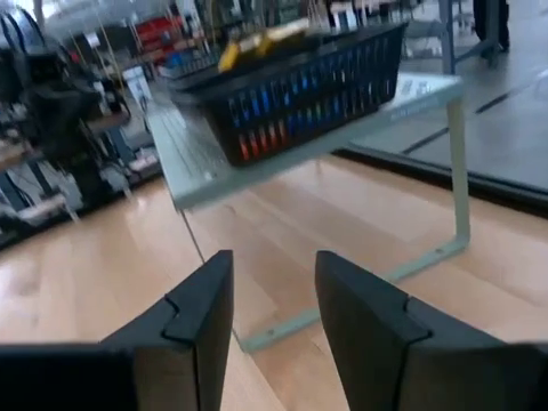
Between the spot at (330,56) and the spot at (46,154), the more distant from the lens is the spot at (46,154).
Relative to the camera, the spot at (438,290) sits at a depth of 31.7 centimeters.
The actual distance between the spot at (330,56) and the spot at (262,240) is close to 26.4 centimeters.
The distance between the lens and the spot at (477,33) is 342.0 centimeters.
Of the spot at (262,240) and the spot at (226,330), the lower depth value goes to the spot at (226,330).
